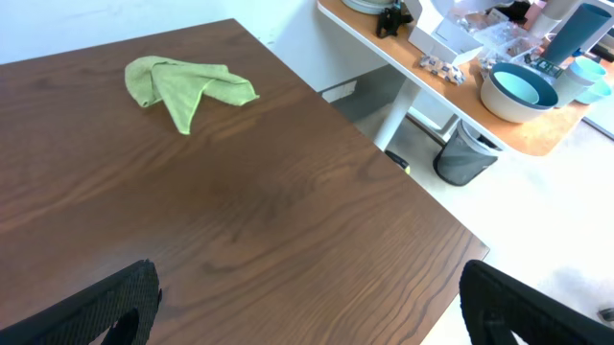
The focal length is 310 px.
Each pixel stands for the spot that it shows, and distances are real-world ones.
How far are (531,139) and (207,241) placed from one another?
0.776 meters

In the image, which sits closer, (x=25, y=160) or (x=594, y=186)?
(x=25, y=160)

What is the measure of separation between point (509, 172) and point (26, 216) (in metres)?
2.269

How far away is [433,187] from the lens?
1.741 meters

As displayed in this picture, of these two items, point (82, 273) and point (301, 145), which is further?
point (301, 145)

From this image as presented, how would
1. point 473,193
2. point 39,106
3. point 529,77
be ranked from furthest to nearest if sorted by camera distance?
point 473,193, point 529,77, point 39,106

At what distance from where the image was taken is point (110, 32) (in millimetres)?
665

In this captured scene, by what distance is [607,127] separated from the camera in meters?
2.330

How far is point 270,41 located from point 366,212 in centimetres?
70.0

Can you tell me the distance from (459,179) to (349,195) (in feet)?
4.822

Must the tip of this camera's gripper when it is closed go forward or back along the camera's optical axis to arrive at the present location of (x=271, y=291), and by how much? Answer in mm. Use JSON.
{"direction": "forward", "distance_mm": 329}

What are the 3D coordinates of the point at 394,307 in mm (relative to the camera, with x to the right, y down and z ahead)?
(131, 197, 448)

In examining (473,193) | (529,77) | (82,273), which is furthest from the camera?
(473,193)

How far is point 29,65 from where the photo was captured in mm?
568

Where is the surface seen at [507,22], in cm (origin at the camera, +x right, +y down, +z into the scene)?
(74.1, -54.1, 112.1)

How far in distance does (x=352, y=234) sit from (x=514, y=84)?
660 mm

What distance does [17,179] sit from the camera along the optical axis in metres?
0.438

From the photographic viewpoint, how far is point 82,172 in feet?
1.527

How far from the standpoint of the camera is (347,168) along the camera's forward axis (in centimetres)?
58.8

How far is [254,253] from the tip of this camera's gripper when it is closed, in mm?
372

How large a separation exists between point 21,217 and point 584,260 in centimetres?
227.4

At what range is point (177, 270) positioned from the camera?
16.23 inches

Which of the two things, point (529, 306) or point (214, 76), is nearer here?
point (529, 306)

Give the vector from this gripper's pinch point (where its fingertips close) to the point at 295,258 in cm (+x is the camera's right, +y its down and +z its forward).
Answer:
(-1.3, 9.4, 36.4)

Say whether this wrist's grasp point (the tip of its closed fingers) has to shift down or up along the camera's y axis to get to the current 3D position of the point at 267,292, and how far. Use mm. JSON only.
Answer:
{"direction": "down", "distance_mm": 130}

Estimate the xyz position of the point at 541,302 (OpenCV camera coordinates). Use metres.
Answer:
(0.052, 0.029, 0.068)

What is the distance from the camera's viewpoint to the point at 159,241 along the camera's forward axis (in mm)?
429
